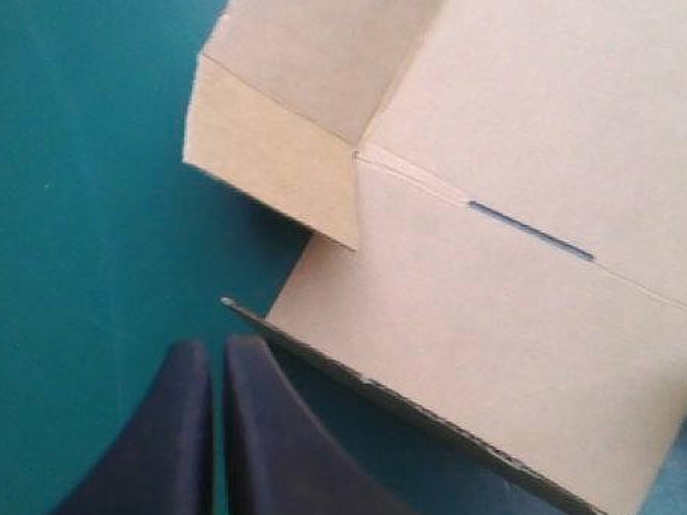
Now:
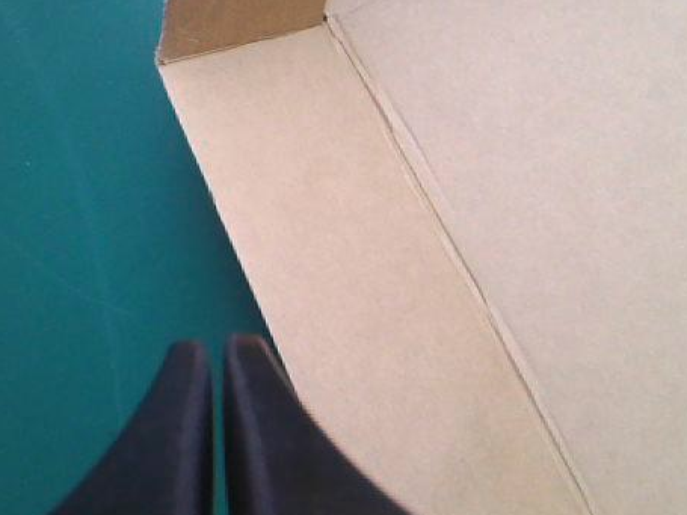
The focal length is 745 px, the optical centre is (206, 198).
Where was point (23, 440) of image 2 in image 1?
[26, 460]
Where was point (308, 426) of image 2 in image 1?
on the gripper
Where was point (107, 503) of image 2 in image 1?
on the gripper
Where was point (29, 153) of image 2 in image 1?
[49, 176]
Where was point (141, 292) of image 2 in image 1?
[151, 320]
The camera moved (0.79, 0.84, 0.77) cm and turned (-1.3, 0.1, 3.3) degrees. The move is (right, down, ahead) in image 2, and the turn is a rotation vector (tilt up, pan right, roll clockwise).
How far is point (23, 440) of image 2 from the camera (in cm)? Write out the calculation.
In image 1: (26, 460)
Lens distortion: small
With the camera's turn undone = (26, 460) rotated by (1.3, -0.1, -3.3) degrees = (41, 451)
Parallax in x = 41 - 23 = 18 px
Pixels from centre = 41 - 206 = -165 px
Depth = (focal length * move right - pixels from centre * move ahead) / parallax = (745 * 0.79 - (-165) * 0.77) / 18 = (588.55 - (-127.05)) / 18 = 715.6 / 18 = 39.8 cm
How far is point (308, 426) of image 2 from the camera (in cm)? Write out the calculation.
In image 1: it moves with the camera, so can't triangulate
Depth: about 8.9 cm
